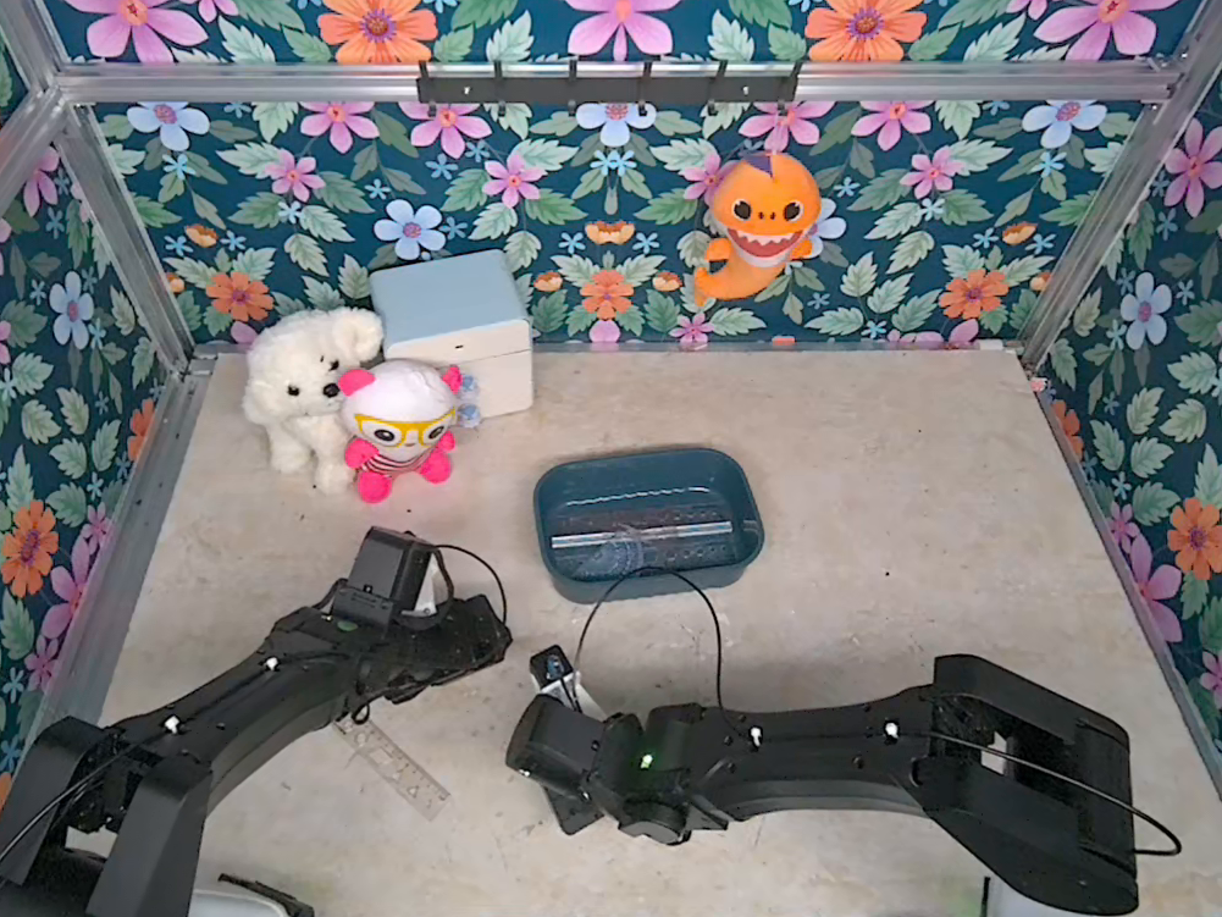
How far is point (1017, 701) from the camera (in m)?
0.49
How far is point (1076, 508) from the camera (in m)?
1.08
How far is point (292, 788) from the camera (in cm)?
86.2
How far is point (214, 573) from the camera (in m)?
1.01
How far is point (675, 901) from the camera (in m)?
0.80
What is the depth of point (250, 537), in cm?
104.7
